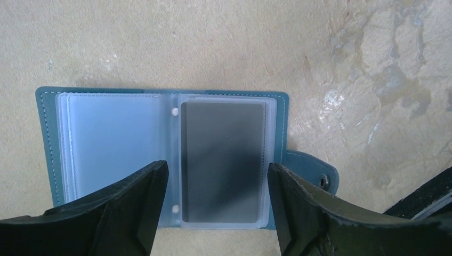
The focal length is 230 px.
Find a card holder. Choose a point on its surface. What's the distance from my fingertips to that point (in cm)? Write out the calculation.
Where the fingertips would meet: pixel (217, 167), depth ≈ 14.8 cm
Card holder: pixel (204, 132), depth ≈ 15.3 cm
Forward = object depth - fingertip depth = 15.3 - 14.8 = 0.5 cm
Right of the fingertips ≈ -0.9 cm
Down from the fingertips ≈ -2.2 cm
Straight-line distance = √(forward² + right² + down²) = √(0.5² + (-0.9)² + (-2.2)²) = 2.4 cm
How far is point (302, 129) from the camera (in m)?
0.169
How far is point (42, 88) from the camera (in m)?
0.132
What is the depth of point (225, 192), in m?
0.162
